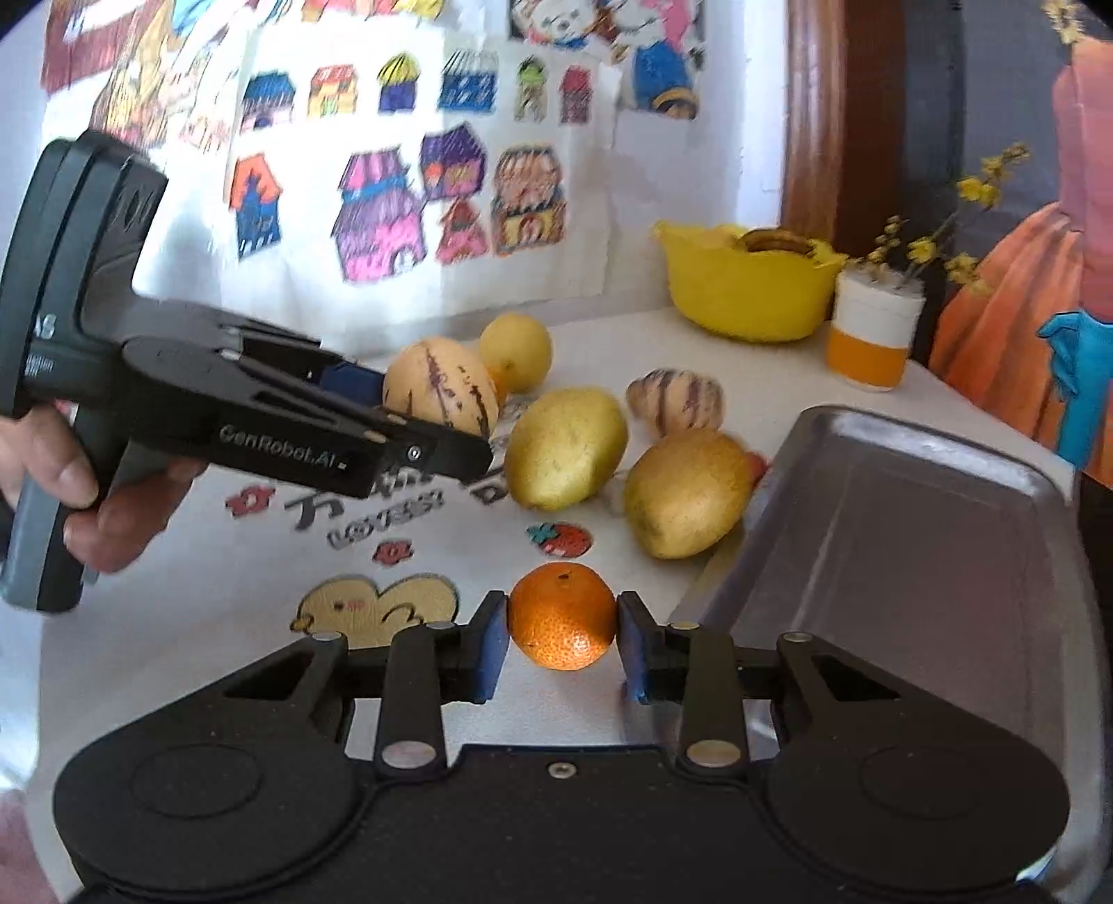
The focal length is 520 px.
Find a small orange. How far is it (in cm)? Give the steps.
Pixel: (562, 613)
Opposite edges: (562, 562), (562, 670)
Apparent span = 670 - 562 = 108 px
Real span ≈ 2.8 cm
Distance from the camera = focal length × real span / apparent span = 520 × 2.8 / 108 = 13.5 cm
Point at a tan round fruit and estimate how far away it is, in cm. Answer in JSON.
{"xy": [689, 487], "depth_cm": 20.2}
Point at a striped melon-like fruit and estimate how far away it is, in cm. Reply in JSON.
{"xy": [438, 381], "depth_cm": 19.5}
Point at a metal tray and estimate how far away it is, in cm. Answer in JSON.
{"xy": [925, 551], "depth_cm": 21.9}
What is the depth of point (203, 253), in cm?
28.6
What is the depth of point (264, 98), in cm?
24.7
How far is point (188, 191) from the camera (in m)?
0.25
